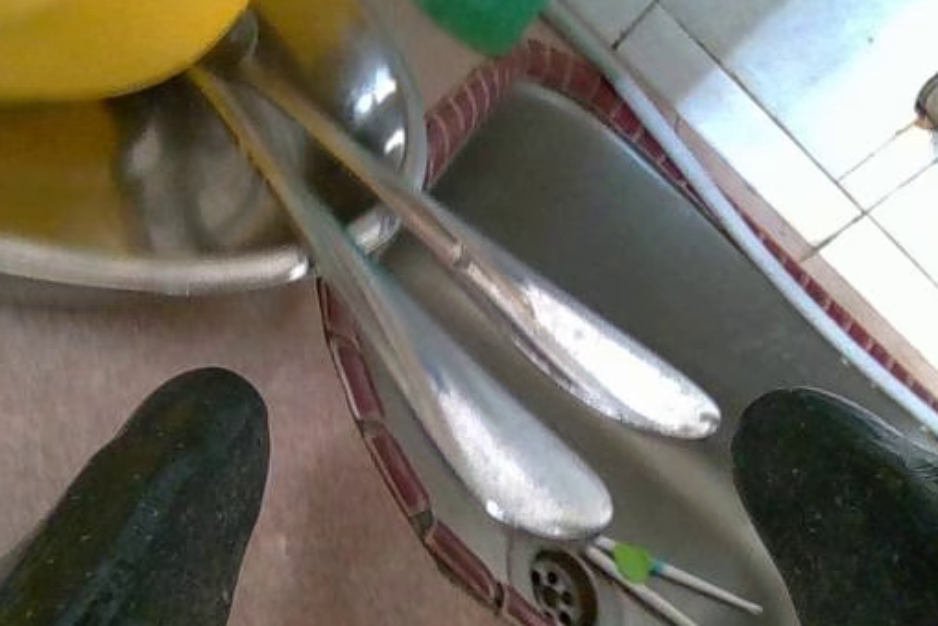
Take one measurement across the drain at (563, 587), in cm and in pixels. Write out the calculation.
Actual size: about 4.9 cm
Edges: (535, 554), (594, 623)
Size in the image = sqrt((594 - 535)^2 + (623 - 554)^2) = 91 px
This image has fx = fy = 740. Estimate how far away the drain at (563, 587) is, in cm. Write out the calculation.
Distance from the camera = focal length * actual size / size in the image = 740 * 4.9 / 91 = 39.8 cm
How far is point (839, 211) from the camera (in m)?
0.469
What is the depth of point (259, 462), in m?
0.094
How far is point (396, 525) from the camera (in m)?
0.136
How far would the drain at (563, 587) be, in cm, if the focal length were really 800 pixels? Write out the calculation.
Distance from the camera = focal length * actual size / size in the image = 800 * 4.9 / 91 = 43.1 cm
